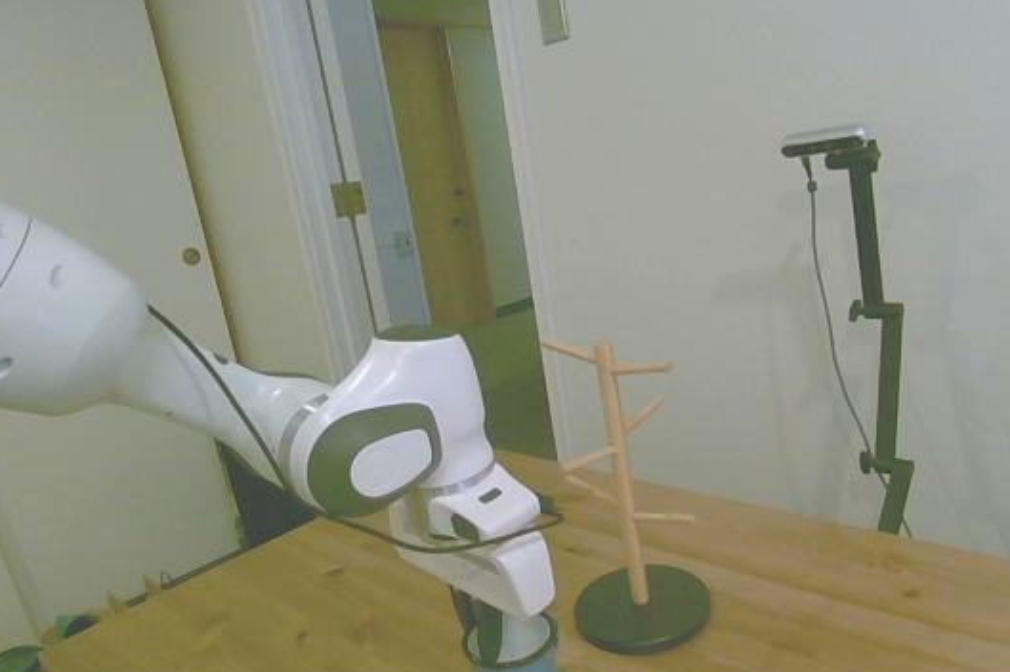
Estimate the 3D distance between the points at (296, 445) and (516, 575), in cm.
20.6
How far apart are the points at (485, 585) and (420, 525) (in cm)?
7.9
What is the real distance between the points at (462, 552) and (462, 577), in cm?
2.7
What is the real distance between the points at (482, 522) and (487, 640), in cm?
16.9
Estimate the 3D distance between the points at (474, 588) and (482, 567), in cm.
3.4
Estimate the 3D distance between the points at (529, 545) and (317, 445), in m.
0.198
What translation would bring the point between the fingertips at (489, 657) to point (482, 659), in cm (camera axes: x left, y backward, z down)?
0.6, 1.2, -0.3
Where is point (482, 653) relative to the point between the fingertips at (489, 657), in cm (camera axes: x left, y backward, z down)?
0.5, 1.6, -1.0
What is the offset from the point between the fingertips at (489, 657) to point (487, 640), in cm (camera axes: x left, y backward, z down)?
-0.2, 2.6, -2.7
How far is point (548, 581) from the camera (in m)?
0.651
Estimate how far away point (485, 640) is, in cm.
72.0
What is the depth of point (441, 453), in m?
0.610
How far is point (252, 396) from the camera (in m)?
0.619
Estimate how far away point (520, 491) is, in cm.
65.8
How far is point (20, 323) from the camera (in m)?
0.393
